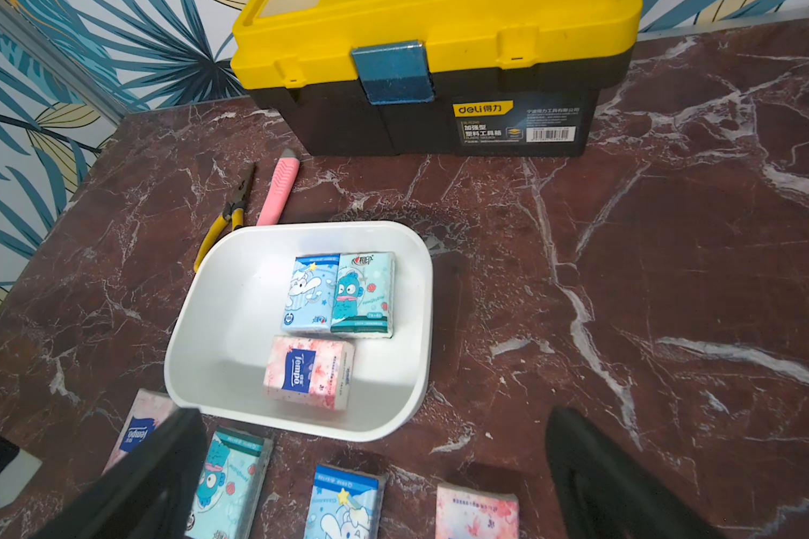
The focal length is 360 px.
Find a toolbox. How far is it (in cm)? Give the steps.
Position in the image: (441, 30)
Endpoints: (234, 29), (637, 29)
Size in pixels = 637 - 234 = 403 px
Physical size: about 33.7 cm
Depth = focal length * physical size / size in pixels = 360 * 33.7 / 403 = 30.1 cm
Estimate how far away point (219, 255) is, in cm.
38.8
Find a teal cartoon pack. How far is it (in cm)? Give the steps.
Position in the image: (362, 312)
Endpoints: (334, 293), (391, 295)
Size in pixels = sqrt((391 - 334)^2 + (295 - 293)^2) = 57 px
Physical size: about 5.5 cm
Depth = focal length * physical size / size in pixels = 360 * 5.5 / 57 = 34.7 cm
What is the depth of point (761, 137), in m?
0.32
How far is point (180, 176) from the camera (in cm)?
57.9
